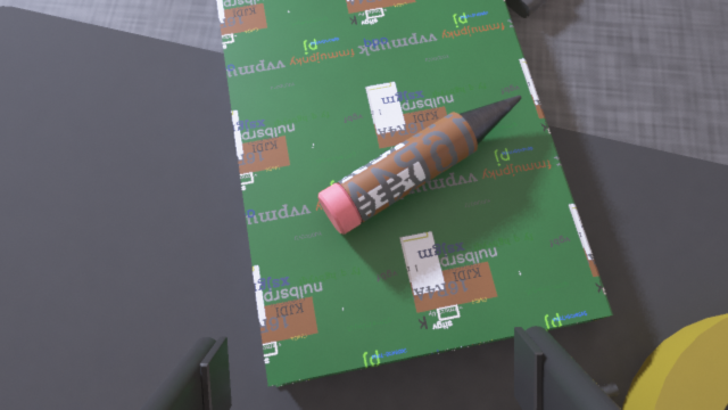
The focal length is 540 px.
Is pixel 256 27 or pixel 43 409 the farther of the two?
pixel 256 27

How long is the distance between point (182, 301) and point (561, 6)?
21.7 centimetres

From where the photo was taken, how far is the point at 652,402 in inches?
7.12

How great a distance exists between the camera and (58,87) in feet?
0.813

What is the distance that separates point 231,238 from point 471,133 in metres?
0.105

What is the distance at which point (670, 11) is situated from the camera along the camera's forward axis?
0.257 meters

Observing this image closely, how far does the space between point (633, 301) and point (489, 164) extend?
0.078m

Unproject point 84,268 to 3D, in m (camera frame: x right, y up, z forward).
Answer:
(-0.113, -0.026, 0.220)

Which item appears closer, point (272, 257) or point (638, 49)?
point (272, 257)

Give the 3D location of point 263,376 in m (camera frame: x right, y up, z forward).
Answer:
(-0.038, -0.065, 0.206)

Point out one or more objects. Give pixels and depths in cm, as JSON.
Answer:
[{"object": "book", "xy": [431, 240], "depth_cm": 20.4}, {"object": "marker", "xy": [410, 164], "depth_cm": 19.5}]

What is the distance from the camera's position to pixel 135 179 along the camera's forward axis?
0.763ft

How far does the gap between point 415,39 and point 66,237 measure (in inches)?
6.63

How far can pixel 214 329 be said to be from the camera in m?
0.212

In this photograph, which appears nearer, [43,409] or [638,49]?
[43,409]

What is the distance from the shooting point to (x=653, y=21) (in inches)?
10.06

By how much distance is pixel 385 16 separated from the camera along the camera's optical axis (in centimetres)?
23.7

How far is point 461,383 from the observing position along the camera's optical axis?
0.204 metres
